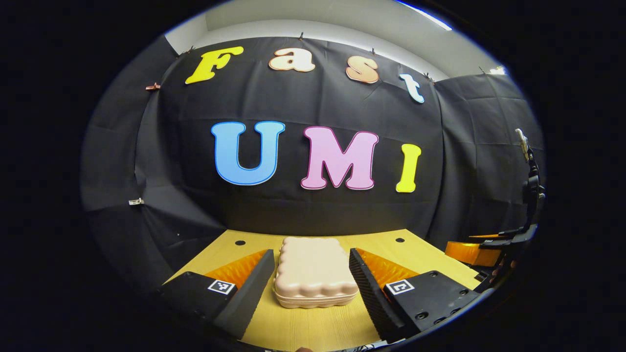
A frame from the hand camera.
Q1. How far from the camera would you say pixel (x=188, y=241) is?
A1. 56.4 cm

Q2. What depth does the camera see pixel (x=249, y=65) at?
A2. 60.3 cm

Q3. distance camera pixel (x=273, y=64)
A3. 62.3 cm

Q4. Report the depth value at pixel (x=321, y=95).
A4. 68.4 cm

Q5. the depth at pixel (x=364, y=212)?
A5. 81.1 cm

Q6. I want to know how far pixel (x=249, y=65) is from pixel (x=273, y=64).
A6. 13.6 cm

